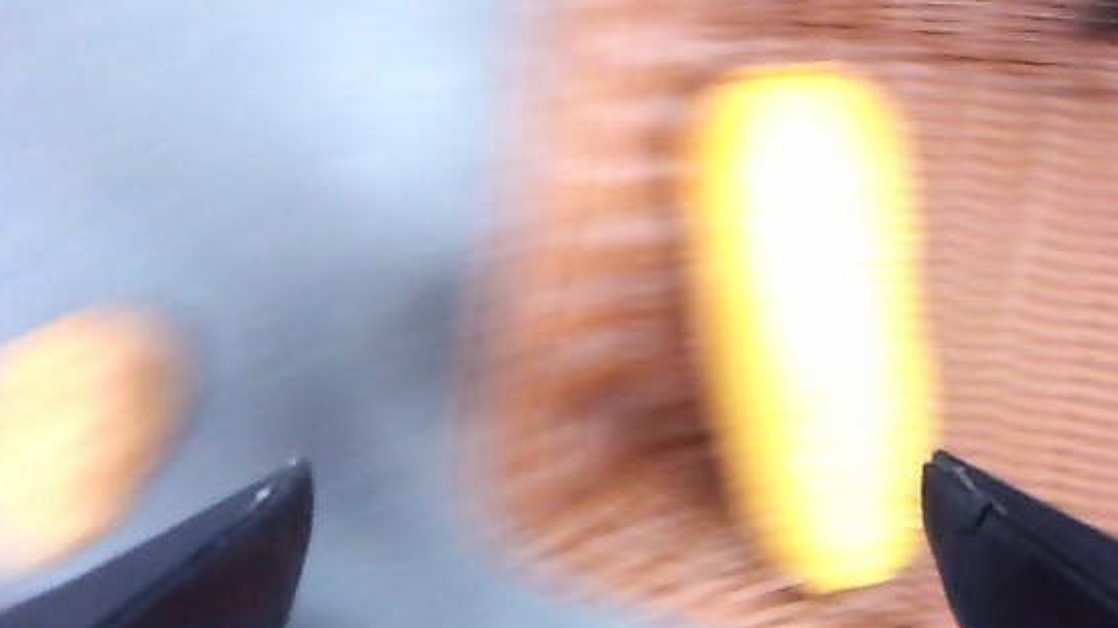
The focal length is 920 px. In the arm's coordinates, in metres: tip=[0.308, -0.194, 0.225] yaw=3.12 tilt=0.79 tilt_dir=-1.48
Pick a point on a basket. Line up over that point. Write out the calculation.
Basket: pixel (1082, 163)
Going straight down, the gripper lands at: (687, 623)
Error right in the image: about 0.129 m
Error up in the image: about 0.125 m
Image right, in the arm's axes = (cos(yaw), sin(yaw)) = (cos(3.12), sin(3.12)) = (-1.000, 0.022)
Image up, in the arm's axes = (-sin(yaw), cos(yaw)) = (-0.022, -1.000)
Move = error right * image right + error up * image up = 0.129 * (-1.000, 0.022) + 0.125 * (-0.022, -1.000) = (-0.132, -0.122) m
Goal = tip + move = (0.308, -0.194) + (-0.132, -0.122) = (0.176, -0.316) m
Length of the move = sqrt((-0.132)^2 + (-0.122)^2) = 0.180 m
Lined up before the move (within 0.02 m)? 0.180 >= 0.02, so no
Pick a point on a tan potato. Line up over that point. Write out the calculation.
Tan potato: pixel (69, 412)
Going straight down, the gripper lands at: (687, 623)
Error right in the image: about -0.206 m
Error up in the image: about 0.066 m
Image right, in the arm's axes = (cos(yaw), sin(yaw)) = (cos(3.12), sin(3.12)) = (-1.000, 0.022)
Image up, in the arm's axes = (-sin(yaw), cos(yaw)) = (-0.022, -1.000)
Move = error right * image right + error up * image up = -0.206 * (-1.000, 0.022) + 0.066 * (-0.022, -1.000) = (0.205, -0.071) m
Goal = tip + move = (0.308, -0.194) + (0.205, -0.071) = (0.513, -0.265) m
Length of the move = sqrt(0.205^2 + (-0.071)^2) = 0.217 m
Lined up before the move (within 0.02 m)? 0.217 >= 0.02, so no
